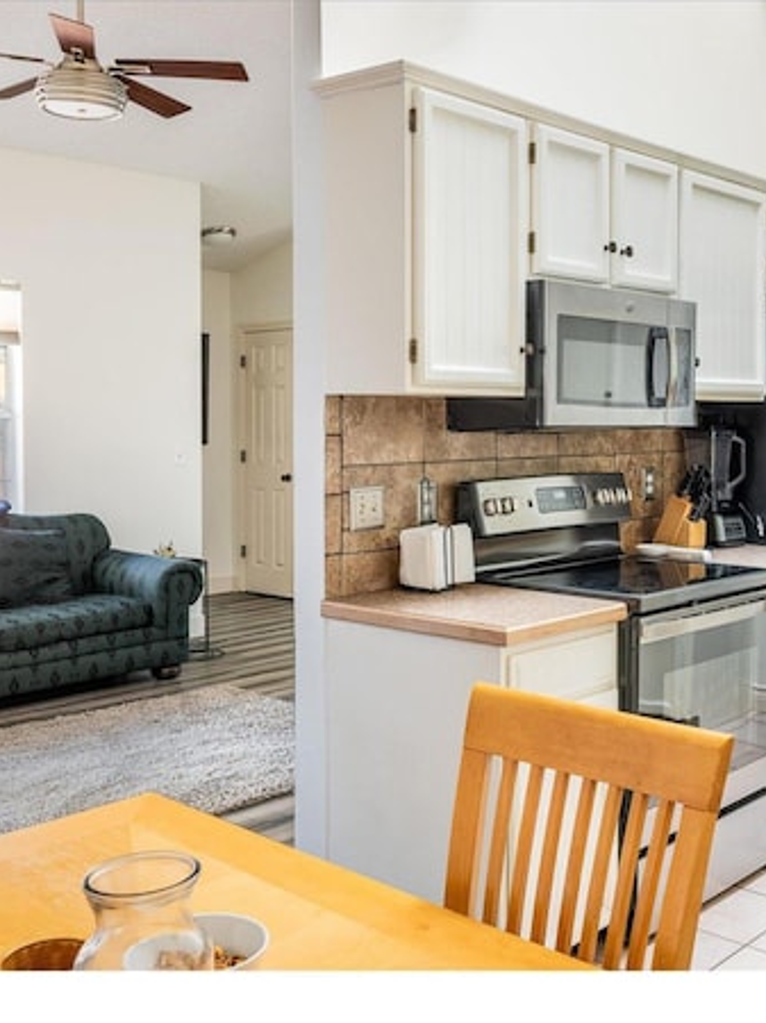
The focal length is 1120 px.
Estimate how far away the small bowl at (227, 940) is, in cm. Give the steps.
Opposite edges: (201, 929), (267, 929)
Real size ≈ 6.3 cm
Size in the image = 267 - 201 = 66 px
Depth = focal length × real size / size in the image = 1120 × 6.3 / 66 = 106.9 cm
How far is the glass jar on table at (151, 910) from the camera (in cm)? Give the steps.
Opposite edges: (72, 964), (214, 964)
Real size ≈ 11.1 cm
Size in the image = 214 - 72 = 142 px
Depth = focal length × real size / size in the image = 1120 × 11.1 / 142 = 87.5 cm
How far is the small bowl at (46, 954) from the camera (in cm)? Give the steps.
Opposite edges: (4, 957), (77, 955)
Real size ≈ 7.0 cm
Size in the image = √((77 - 4)² + (957 - 955)²) = 73 px
Depth = focal length × real size / size in the image = 1120 × 7.0 / 73 = 107.4 cm
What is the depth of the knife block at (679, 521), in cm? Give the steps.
Opposite edges: (680, 495), (680, 547)
Real size ≈ 17.5 cm
Size in the image = 547 - 495 = 52 px
Depth = focal length × real size / size in the image = 1120 × 17.5 / 52 = 376.9 cm
